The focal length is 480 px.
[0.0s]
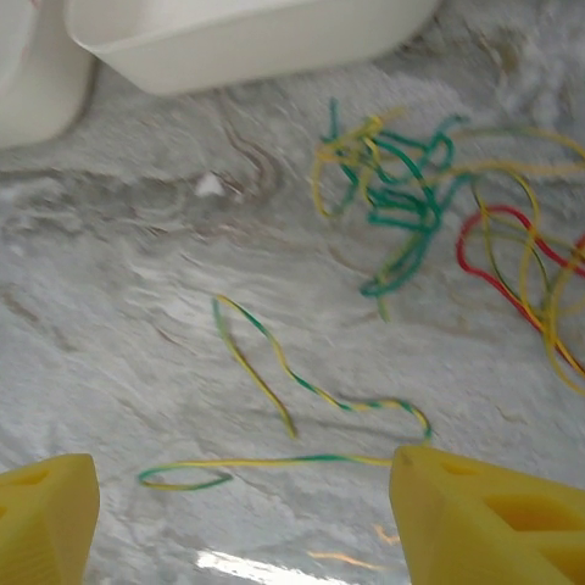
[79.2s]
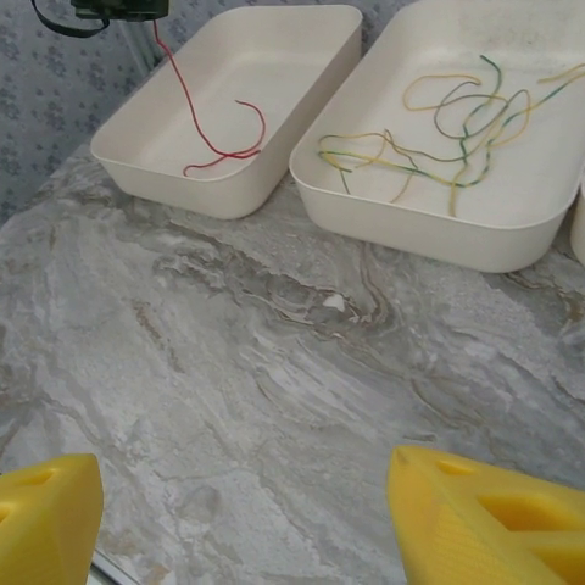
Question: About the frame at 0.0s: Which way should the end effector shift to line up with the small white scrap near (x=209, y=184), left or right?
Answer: My answer: left.

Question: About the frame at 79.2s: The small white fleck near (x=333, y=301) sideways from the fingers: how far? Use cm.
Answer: Maybe 9.3 cm to the right.

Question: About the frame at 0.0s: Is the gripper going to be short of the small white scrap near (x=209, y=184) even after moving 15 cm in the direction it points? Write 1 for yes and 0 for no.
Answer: 1

